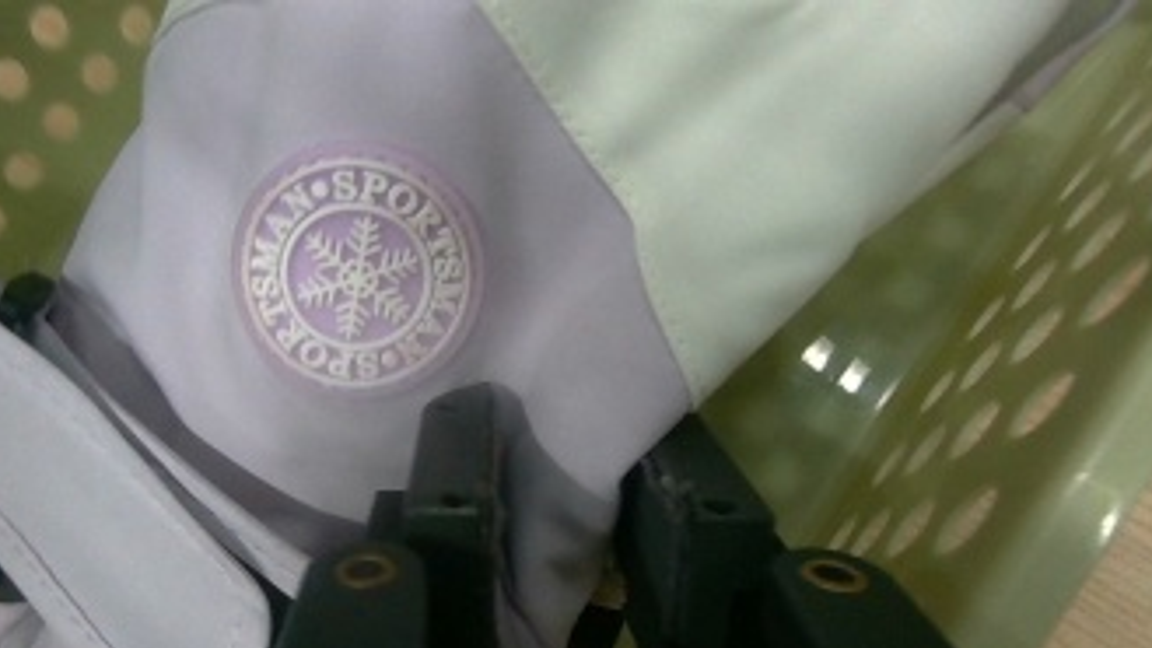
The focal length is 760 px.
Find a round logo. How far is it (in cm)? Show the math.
Position in the image: (358, 246)
Endpoints: (357, 148), (357, 387)
Apparent size = 387 - 148 = 239 px
Actual size ≈ 2.8 cm
Depth = focal length · actual size / apparent size = 760 · 2.8 / 239 = 8.9 cm
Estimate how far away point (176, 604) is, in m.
0.09
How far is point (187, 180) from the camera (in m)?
0.09
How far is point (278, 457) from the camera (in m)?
0.09
